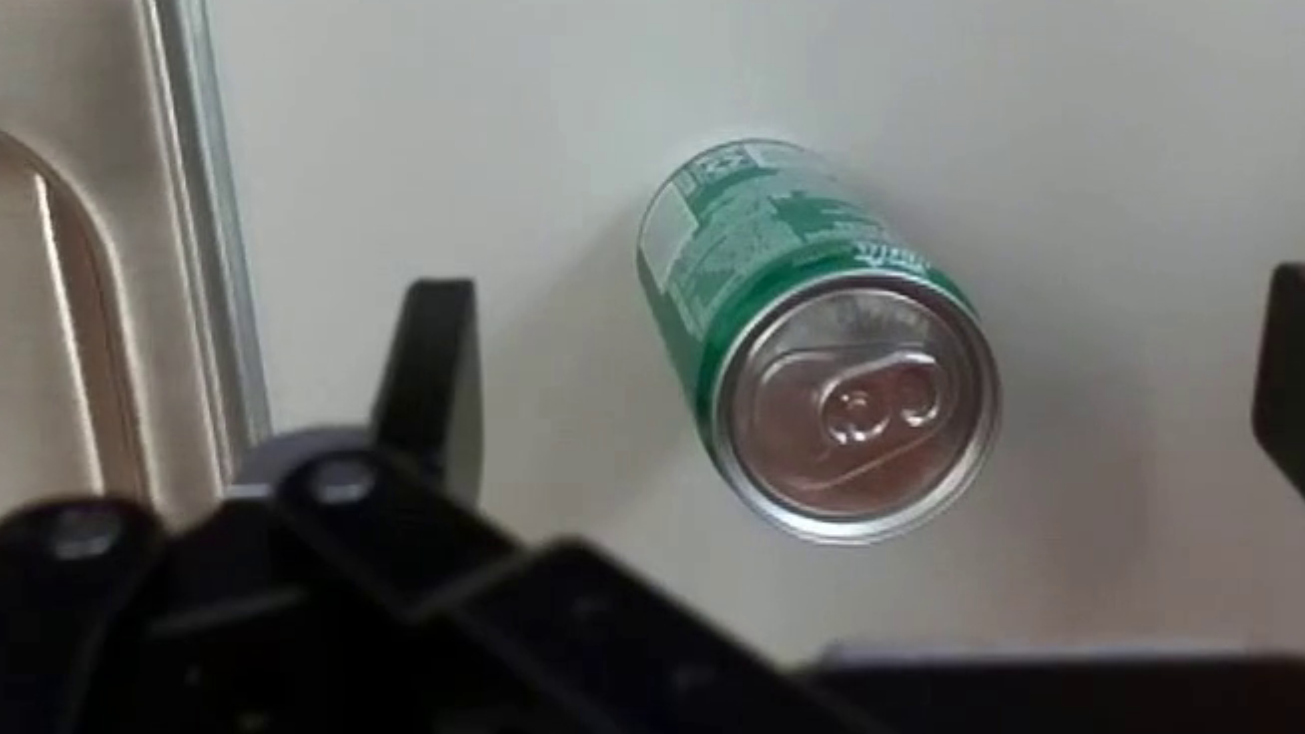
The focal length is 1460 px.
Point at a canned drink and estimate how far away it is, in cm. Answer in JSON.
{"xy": [835, 366], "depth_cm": 27.0}
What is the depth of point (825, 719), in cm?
8.2
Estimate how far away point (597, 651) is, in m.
0.089
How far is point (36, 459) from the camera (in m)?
0.363
